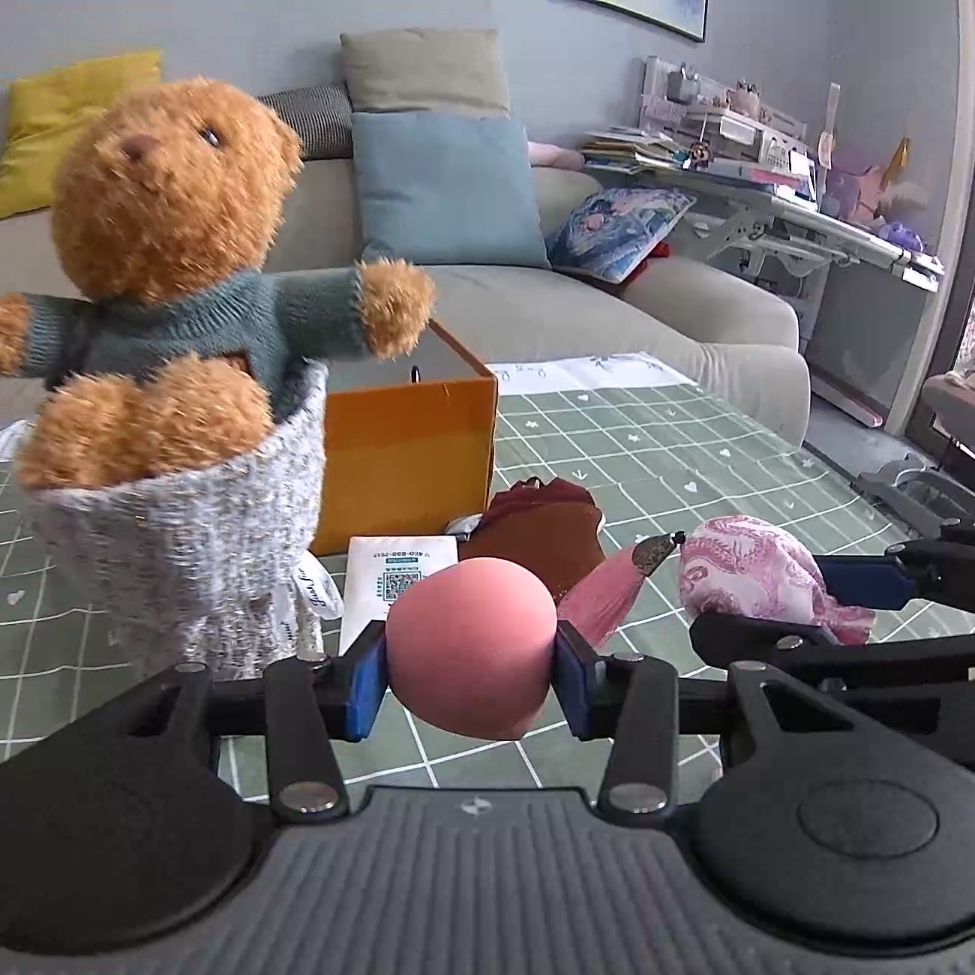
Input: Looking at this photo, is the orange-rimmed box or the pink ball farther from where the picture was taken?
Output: the orange-rimmed box
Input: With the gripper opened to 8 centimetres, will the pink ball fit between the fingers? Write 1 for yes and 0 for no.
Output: 1
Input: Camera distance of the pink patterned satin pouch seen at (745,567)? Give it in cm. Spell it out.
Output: seventeen centimetres
